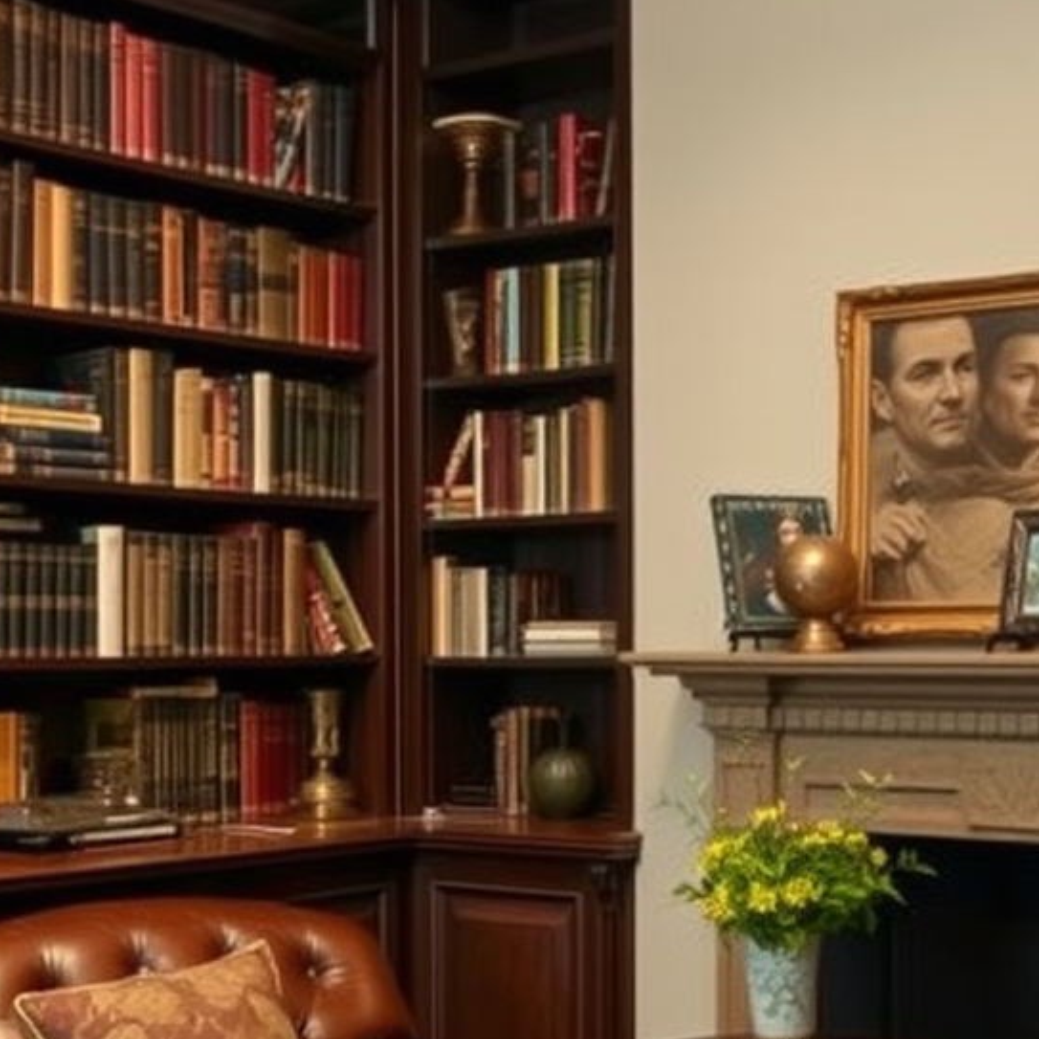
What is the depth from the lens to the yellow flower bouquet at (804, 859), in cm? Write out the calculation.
Opposite edges: (700, 916), (918, 854)
True size parallel to the image plane ≈ 34.5 cm
Size in the image = √((918 - 700)² + (916 - 854)²) = 227 px
Focal length ≈ 2270 px
Distance = focal length · true size / size in the image = 2270 · 34.5 / 227 = 345.0 cm
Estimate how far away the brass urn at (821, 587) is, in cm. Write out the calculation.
Opposite edges: (815, 534), (815, 654)
True size parallel to the image plane ≈ 22.3 cm
Size in the image = 654 - 534 = 120 px
Distance = focal length · true size / size in the image = 2270 · 22.3 / 120 = 421.8 cm
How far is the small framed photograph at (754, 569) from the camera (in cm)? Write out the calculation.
Opposite edges: (769, 495), (769, 639)
True size parallel to the image plane ≈ 27.7 cm
Size in the image = 639 - 495 = 144 px
Distance = focal length · true size / size in the image = 2270 · 27.7 / 144 = 436.7 cm
